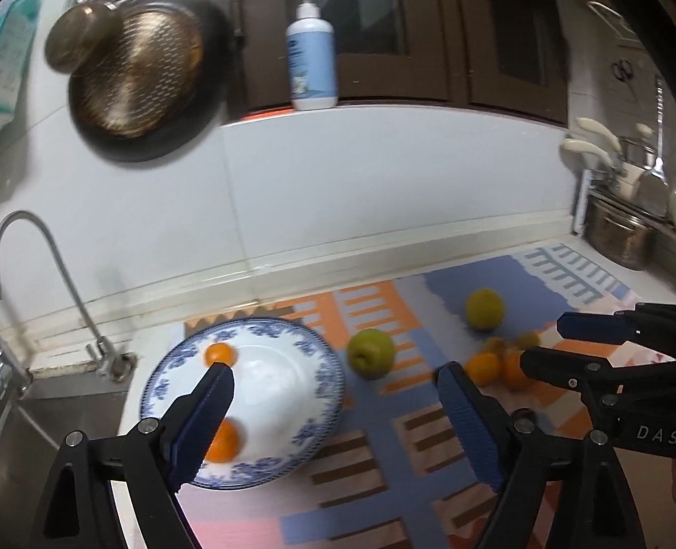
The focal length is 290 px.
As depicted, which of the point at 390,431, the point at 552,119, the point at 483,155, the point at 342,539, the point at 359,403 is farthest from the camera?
the point at 552,119

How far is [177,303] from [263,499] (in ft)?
0.98

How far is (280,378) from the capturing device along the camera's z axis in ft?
0.92

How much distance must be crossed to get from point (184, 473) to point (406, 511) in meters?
0.18

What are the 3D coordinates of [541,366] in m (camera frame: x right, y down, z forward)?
(0.102, 0.044, 0.115)

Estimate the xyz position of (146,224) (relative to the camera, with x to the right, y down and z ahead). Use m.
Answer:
(-0.253, -0.069, 0.326)

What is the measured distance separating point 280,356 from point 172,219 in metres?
0.23

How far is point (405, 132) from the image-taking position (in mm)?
364

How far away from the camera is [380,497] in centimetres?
17.0

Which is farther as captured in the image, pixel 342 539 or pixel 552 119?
pixel 552 119

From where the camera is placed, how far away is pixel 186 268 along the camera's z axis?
37.3 cm

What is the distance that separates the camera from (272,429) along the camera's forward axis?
22.8 cm

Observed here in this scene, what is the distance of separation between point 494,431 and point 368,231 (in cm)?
37.4

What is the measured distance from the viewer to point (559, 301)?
1.125ft

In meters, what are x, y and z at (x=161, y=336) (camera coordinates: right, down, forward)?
(-0.250, 0.086, 0.354)

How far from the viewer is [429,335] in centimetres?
32.3

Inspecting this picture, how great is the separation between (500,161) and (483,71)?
183 millimetres

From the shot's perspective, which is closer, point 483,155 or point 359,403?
point 359,403

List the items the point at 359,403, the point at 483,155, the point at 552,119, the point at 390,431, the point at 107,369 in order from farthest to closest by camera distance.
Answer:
1. the point at 552,119
2. the point at 483,155
3. the point at 107,369
4. the point at 359,403
5. the point at 390,431

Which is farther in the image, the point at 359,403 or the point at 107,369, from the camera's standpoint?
the point at 107,369

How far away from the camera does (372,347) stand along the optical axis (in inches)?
10.24

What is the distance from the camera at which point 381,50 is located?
0.36 meters

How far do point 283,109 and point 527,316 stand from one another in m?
0.43
